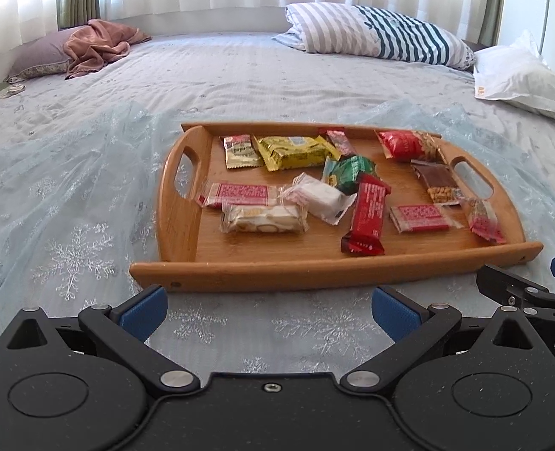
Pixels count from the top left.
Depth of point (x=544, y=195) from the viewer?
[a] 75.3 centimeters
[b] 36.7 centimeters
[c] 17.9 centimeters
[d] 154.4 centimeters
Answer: b
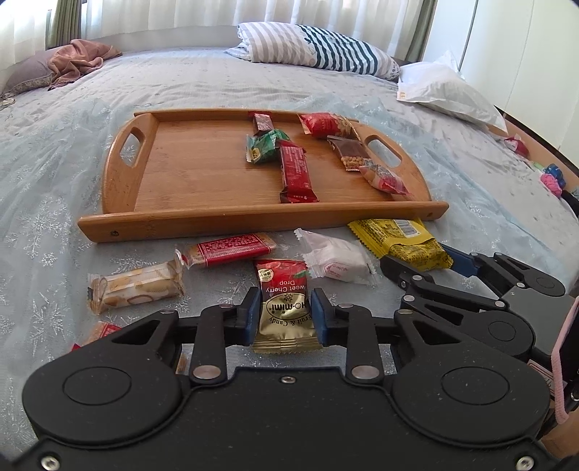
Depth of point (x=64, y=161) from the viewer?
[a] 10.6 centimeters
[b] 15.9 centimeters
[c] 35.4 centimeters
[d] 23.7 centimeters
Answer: d
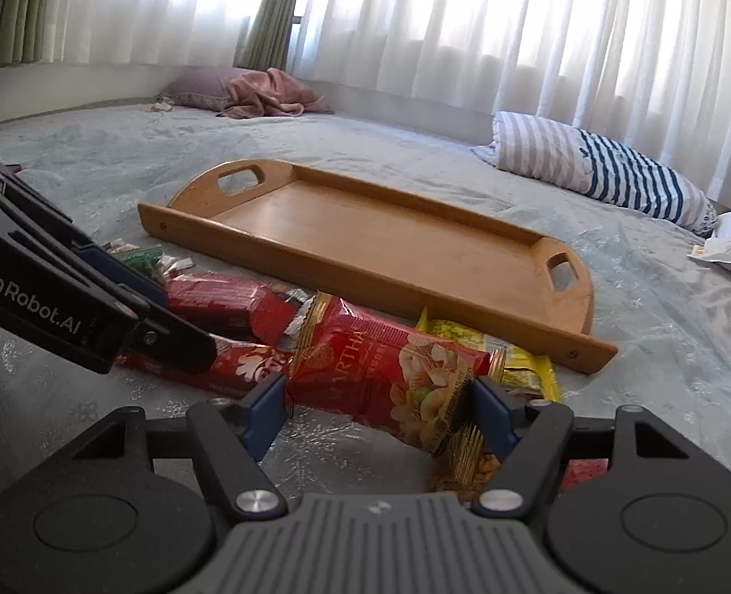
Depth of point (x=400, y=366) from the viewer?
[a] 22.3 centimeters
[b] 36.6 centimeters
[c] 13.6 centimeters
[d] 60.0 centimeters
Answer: c
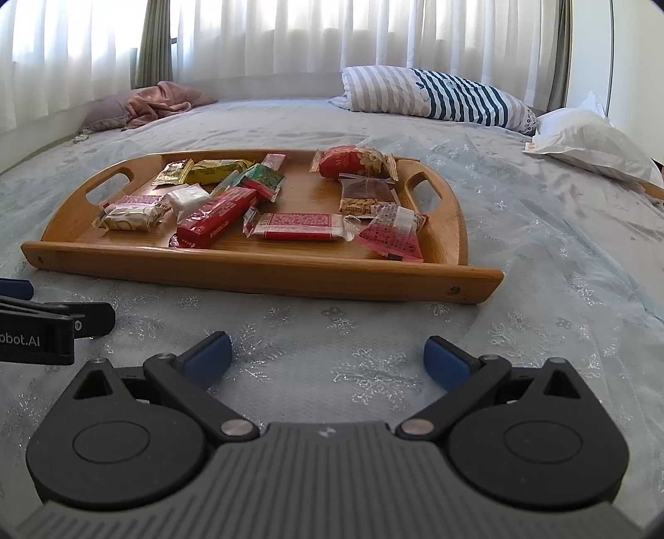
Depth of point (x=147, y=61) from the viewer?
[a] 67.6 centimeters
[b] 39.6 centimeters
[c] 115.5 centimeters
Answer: c
